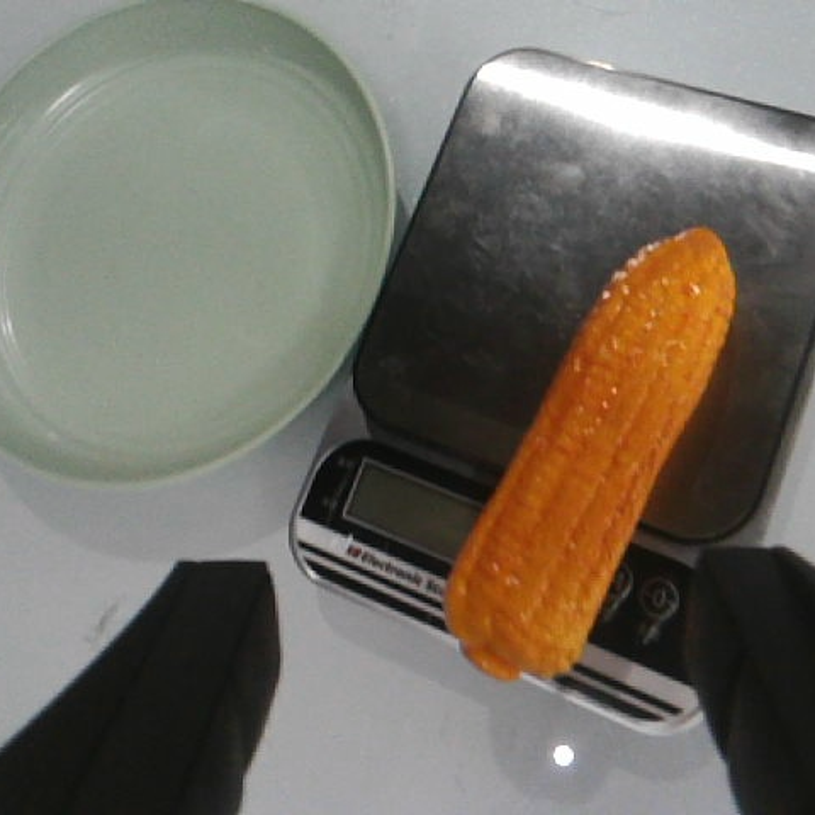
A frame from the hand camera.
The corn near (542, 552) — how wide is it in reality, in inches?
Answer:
My estimate is 1.4 in.
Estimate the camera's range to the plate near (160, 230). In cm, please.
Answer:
Roughly 34.1 cm.
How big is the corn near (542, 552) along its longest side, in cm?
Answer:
close to 13.8 cm
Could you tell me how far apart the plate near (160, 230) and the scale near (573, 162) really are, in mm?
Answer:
It comes to 171 mm.
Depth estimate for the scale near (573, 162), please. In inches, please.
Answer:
Roughly 11.1 in.
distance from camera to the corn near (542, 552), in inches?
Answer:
8.7 in.
